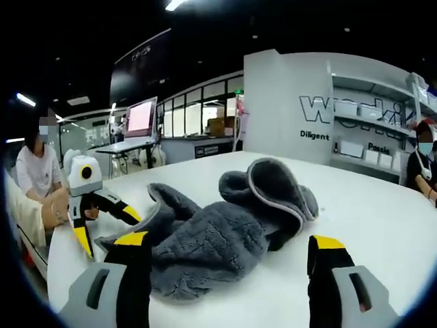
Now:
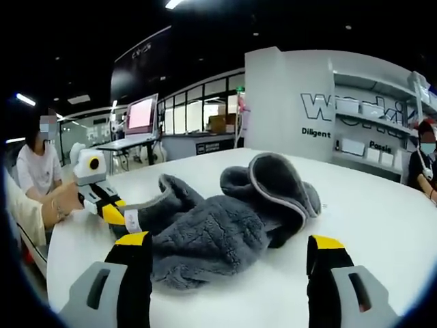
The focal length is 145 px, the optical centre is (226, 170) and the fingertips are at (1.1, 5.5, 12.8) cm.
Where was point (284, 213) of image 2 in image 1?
[282, 217]
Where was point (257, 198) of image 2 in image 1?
[255, 202]
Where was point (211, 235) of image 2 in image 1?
[213, 244]
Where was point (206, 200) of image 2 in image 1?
[203, 209]
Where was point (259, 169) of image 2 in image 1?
[256, 174]
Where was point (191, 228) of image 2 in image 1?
[191, 238]
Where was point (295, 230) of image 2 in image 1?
[293, 233]
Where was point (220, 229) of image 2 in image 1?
[222, 238]
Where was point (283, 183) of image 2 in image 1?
[280, 187]
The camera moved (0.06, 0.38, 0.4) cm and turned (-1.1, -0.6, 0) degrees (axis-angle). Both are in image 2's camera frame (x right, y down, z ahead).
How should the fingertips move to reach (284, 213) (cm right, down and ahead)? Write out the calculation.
Match in image 1: (282, 217)
Lens distortion: small
Corrected for the turn = (282, 217) rotated by (1.1, 0.6, 0) degrees = (283, 214)
Parallax in x = 283 - 284 = -1 px, too small to triangulate
Depth by eye ≈ 17.0 cm
Right of the camera ≈ 7.4 cm
Down from the camera ≈ 5.5 cm
From the fingertips = (right, down, depth) - fingertips = (7.4, 5.5, 17.0) - (1.1, 5.5, 12.8) = (6.3, 0.0, 4.2) cm
Would the fingertips close on that exact spot? no
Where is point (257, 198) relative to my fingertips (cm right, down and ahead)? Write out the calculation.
Match in image 1: (255, 202)
Lens distortion: small
Corrected for the turn = (255, 202) rotated by (1.1, 0.6, 0) degrees = (256, 199)
Parallax in x = 256 - 257 = -1 px, too small to triangulate
Depth by eye ≈ 18.7 cm
Right of the camera ≈ 4.2 cm
Down from the camera ≈ 3.7 cm
From the fingertips = (right, down, depth) - fingertips = (4.2, 3.7, 18.7) - (1.1, 5.5, 12.8) = (3.1, -1.8, 5.9) cm
Would the fingertips close on that exact spot? no
